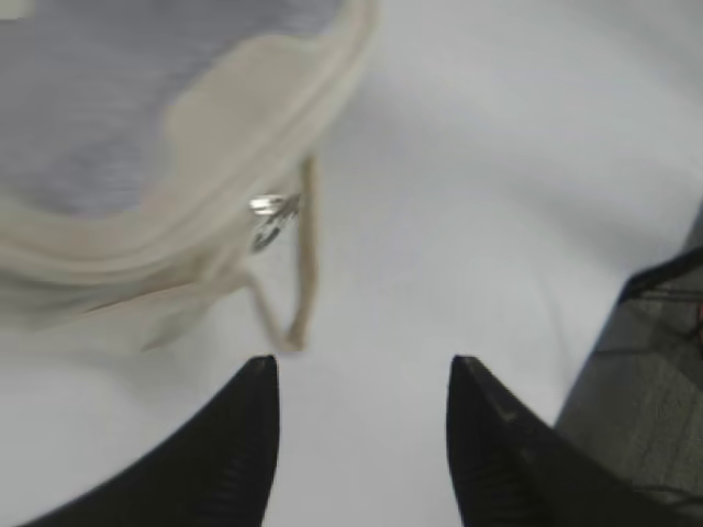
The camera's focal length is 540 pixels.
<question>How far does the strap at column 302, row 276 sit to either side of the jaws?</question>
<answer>Left by 1.2 inches</answer>
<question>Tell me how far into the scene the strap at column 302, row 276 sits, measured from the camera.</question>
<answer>11.8 inches</answer>
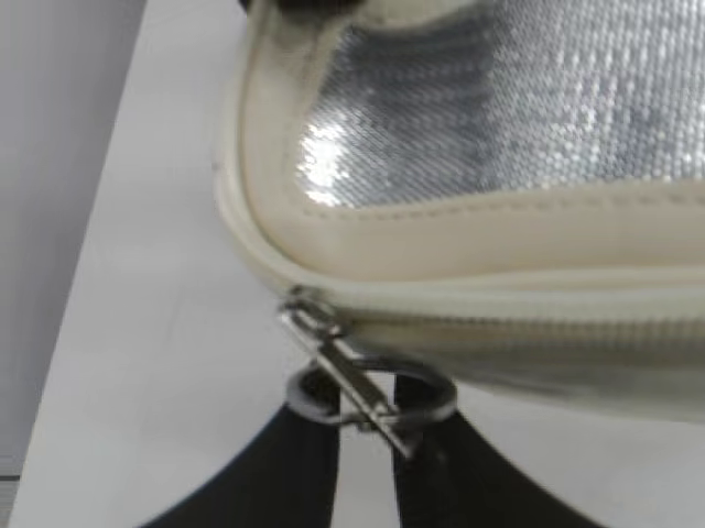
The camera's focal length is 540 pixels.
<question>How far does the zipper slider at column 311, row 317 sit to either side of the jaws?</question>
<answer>Left by 0.4 inches</answer>
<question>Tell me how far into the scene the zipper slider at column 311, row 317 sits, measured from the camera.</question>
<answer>3.6 inches</answer>
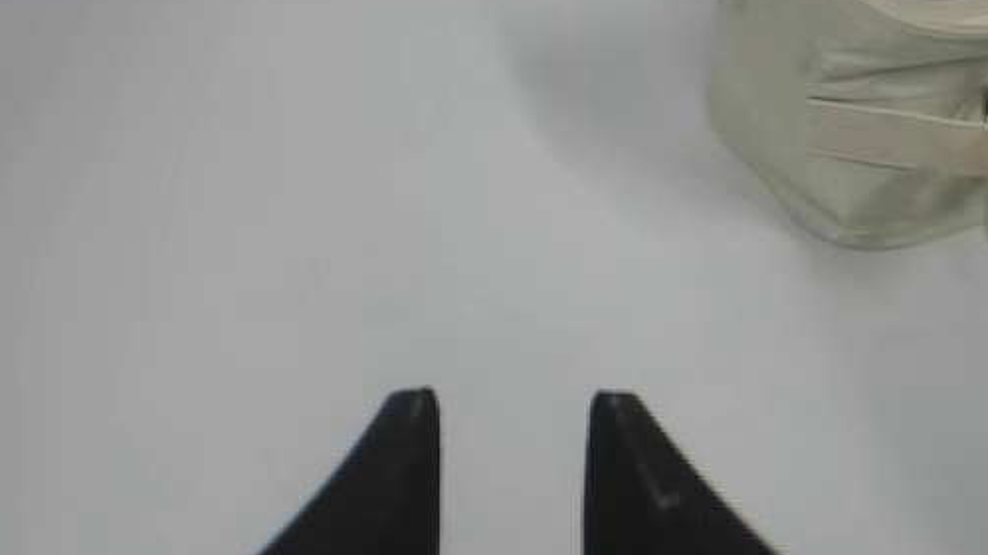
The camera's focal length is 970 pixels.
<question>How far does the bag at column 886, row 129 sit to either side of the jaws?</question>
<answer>Right by 6.3 inches</answer>
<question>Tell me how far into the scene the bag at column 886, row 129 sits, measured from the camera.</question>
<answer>16.1 inches</answer>
